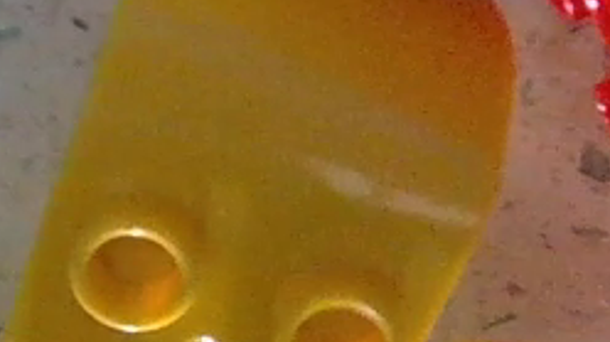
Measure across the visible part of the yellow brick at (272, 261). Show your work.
Real size ≈ 3.0 cm
Edges: (57, 186), (433, 318)
Size in pixels = √((433 - 57)² + (318 - 186)²) = 398 px
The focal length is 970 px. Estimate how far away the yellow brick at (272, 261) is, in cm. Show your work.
Depth = focal length × real size / size in pixels = 970 × 3.0 / 398 = 7.3 cm
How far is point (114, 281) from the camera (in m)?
0.07
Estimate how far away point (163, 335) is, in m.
0.07
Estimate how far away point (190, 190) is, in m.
0.07
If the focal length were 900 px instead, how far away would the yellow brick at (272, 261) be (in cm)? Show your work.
Depth = focal length × real size / size in pixels = 900 × 3.0 / 398 = 6.8 cm
